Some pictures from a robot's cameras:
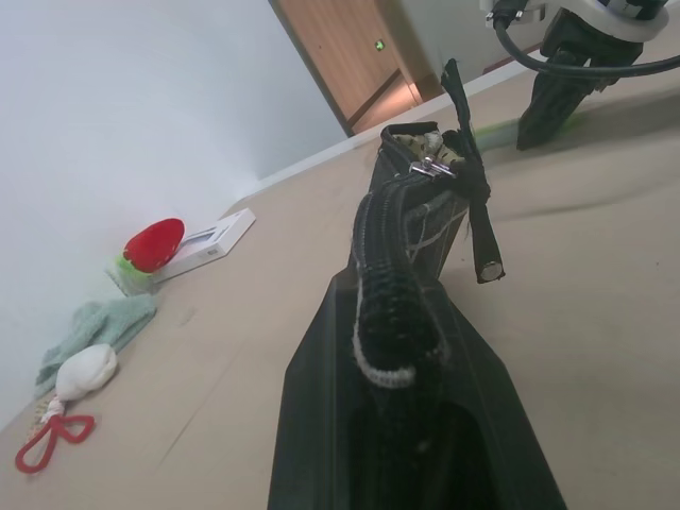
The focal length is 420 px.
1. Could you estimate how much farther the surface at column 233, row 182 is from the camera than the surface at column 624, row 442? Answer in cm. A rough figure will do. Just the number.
70
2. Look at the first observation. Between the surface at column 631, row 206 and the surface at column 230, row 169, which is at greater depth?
surface at column 230, row 169
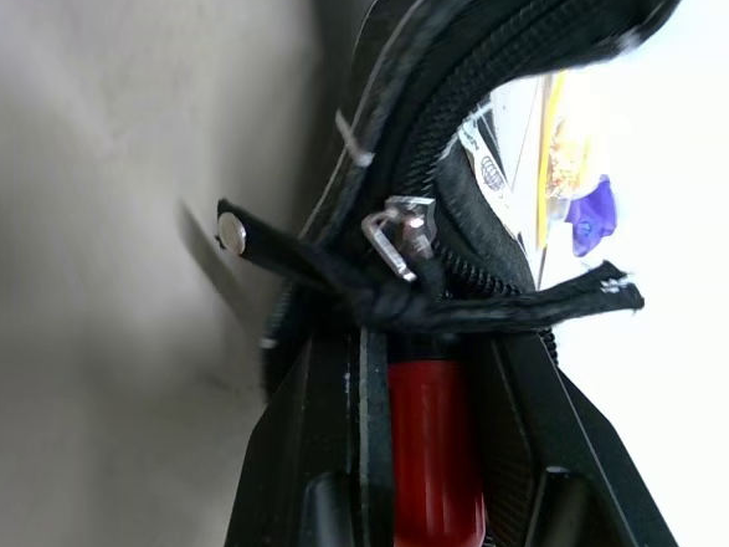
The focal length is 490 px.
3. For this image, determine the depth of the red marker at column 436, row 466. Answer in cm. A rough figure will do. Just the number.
7
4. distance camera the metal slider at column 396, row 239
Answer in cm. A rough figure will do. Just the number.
8
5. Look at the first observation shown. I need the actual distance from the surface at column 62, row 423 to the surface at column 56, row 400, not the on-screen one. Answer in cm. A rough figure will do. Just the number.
4
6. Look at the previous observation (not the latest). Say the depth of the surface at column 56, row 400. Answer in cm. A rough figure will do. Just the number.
42
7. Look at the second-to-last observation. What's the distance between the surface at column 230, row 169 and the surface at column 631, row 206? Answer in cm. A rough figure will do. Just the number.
73
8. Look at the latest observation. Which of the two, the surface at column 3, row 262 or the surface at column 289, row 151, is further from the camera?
surface at column 289, row 151
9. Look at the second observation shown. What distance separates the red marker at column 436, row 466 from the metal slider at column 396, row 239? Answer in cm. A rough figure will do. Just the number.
3
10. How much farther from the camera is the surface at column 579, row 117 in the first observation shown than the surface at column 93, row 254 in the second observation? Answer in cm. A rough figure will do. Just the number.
24
